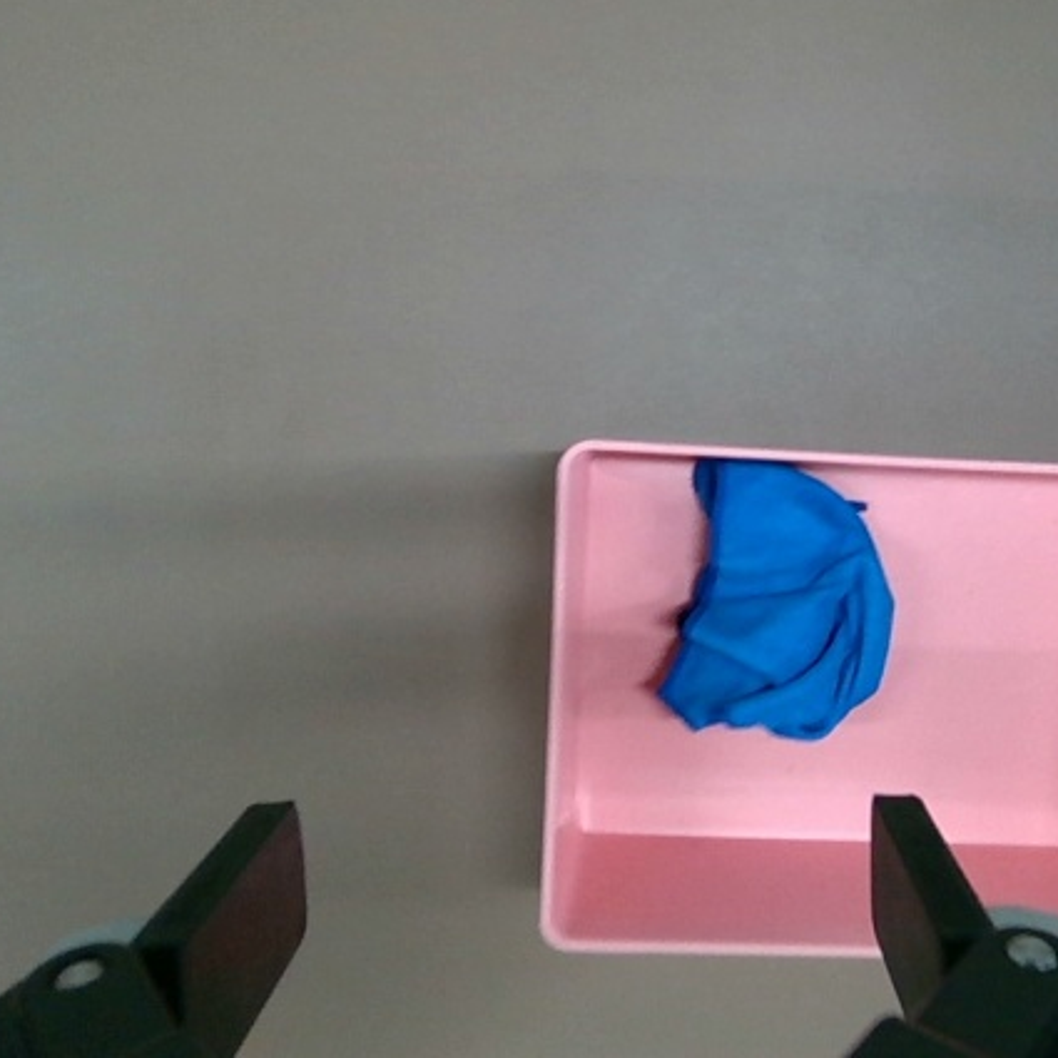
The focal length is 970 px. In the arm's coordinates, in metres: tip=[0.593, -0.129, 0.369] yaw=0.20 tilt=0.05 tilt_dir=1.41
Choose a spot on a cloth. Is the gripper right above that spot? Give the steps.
Cloth: pixel (782, 598)
Going straight down, the gripper lands at: (612, 527)
Gap right in the image ~ 0.089 m
Gap up in the image ~ -0.034 m
Image right, in the arm's axes = (cos(yaw), sin(yaw)) = (cos(0.20), sin(0.20)) = (0.980, 0.199)
Image up, in the arm's axes = (-sin(yaw), cos(yaw)) = (-0.199, 0.980)
Move = gap right * image right + gap up * image up = 0.089 * (0.980, 0.199) + (-0.034) * (-0.199, 0.980) = (0.094, -0.016) m
Target = tip + move = (0.593, -0.129) + (0.094, -0.016) = (0.687, -0.145) m
Length of the move = sqrt(0.094**2 + (-0.016)**2) = 0.095 m
Lined up (within 0.02 m)? 0.095 >= 0.02, so no
